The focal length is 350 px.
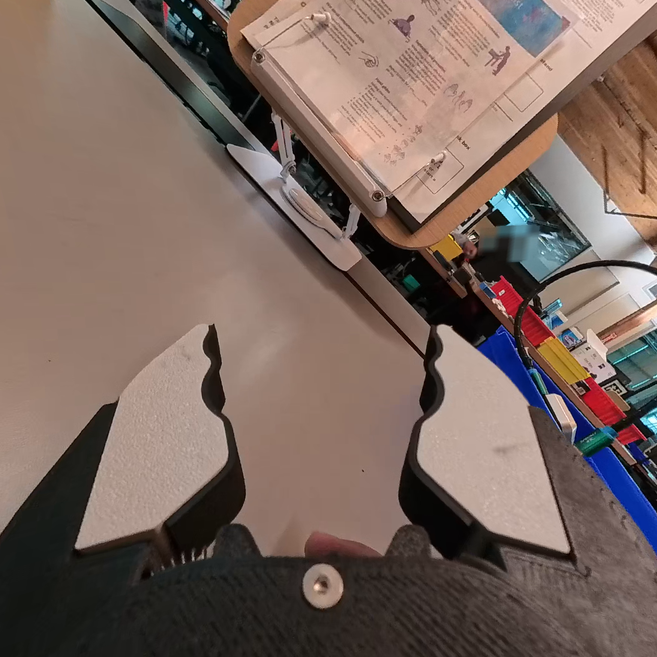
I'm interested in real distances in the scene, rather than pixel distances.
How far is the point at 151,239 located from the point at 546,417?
0.24 m

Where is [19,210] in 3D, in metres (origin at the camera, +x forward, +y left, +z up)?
(0.171, 0.153, 0.058)

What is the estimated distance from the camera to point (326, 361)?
29.1cm

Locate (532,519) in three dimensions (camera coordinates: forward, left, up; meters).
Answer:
(0.062, -0.037, -0.035)

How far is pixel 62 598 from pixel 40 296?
0.470 feet

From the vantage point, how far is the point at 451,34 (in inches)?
15.55

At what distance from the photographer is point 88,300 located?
0.17 meters

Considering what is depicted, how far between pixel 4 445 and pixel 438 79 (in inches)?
18.64

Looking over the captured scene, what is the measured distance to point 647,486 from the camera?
2.98 metres

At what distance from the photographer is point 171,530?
0.06 meters

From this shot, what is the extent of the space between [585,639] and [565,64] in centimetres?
53.0

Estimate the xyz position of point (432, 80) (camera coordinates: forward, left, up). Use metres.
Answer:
(0.392, -0.111, 0.266)

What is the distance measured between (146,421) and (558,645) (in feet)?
0.28

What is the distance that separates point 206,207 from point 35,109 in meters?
0.12

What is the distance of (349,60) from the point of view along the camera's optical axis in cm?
38.7

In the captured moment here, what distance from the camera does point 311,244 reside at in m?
0.46

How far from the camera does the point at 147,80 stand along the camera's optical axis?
0.41 m

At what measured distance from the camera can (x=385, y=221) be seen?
38.5 cm
